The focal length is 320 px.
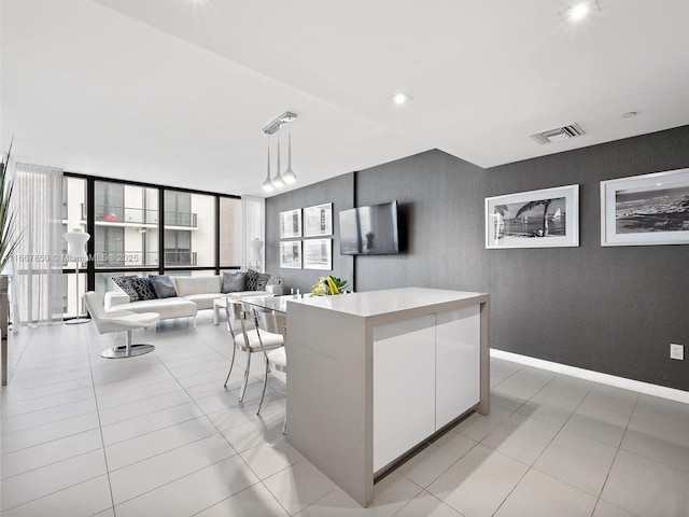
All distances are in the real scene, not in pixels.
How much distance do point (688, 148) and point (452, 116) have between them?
1972 mm

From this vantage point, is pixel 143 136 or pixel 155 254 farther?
pixel 155 254

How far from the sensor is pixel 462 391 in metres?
2.18

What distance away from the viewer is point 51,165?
5.18m

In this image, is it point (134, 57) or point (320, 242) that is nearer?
point (134, 57)

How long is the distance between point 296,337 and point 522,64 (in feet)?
6.75

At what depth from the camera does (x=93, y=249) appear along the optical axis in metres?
5.89

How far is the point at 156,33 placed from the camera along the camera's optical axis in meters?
2.07

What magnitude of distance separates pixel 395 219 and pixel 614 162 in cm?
241

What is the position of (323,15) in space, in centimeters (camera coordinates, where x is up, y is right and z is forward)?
(115, -10, 151)

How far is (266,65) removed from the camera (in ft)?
6.11

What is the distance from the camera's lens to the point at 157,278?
18.6ft

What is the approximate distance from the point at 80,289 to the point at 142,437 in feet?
17.2

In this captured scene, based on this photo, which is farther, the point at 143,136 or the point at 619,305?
the point at 143,136

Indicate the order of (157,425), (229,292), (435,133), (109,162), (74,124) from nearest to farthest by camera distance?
(157,425) < (435,133) < (74,124) < (109,162) < (229,292)

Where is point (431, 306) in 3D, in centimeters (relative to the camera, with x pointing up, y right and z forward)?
(-28, 50, 184)

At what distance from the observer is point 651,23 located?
1.53m

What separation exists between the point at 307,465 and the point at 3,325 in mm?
3162

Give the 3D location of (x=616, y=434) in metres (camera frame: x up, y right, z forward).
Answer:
(-1.17, 1.81, 2.12)

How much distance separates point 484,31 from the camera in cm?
161

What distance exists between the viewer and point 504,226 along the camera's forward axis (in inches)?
144

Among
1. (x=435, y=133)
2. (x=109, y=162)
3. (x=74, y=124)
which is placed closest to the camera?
(x=435, y=133)

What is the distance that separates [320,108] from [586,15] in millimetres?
2130
